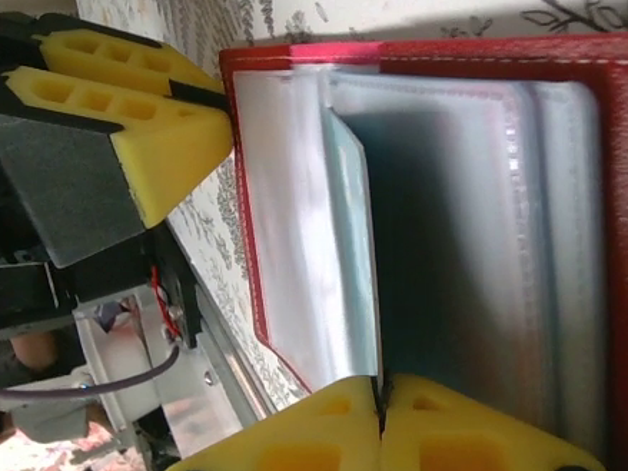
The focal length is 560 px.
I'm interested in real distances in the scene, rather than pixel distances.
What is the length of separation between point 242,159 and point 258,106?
31 mm

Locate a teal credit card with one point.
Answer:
(358, 264)

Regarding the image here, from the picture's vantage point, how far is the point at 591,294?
6.9 centimetres

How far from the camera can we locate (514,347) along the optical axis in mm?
83

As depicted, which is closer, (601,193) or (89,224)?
(601,193)

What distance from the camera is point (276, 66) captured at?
14.0 centimetres

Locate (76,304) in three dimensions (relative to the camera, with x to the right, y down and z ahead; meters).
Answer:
(-0.170, 0.049, 0.427)

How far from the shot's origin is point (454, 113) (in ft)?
0.260

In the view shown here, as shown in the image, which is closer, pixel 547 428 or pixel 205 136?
pixel 547 428

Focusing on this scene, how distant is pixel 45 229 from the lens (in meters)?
0.178

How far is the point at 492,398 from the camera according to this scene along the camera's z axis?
0.298ft

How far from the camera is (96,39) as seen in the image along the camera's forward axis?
191mm

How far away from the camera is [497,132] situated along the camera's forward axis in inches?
2.85

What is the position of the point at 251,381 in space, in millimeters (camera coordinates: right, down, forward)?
(-32, 75, 301)

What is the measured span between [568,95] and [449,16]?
3.0 centimetres

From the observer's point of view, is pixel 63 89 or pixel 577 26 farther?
pixel 63 89

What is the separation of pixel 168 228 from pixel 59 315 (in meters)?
0.097

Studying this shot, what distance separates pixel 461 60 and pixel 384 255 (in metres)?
0.043
